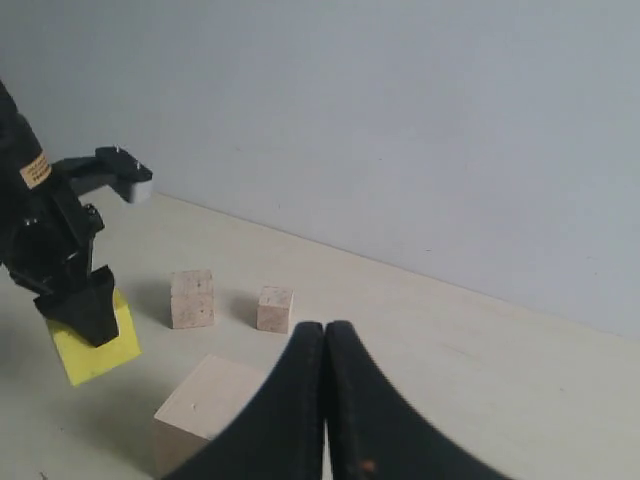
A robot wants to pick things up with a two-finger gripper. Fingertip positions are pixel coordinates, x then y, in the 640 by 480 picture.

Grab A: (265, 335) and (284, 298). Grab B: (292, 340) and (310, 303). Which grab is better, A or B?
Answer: A

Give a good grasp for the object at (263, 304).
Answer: [[251, 312], [299, 318]]

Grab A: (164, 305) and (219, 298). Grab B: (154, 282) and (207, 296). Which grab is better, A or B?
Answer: A

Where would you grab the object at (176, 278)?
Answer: [[162, 303], [221, 298]]

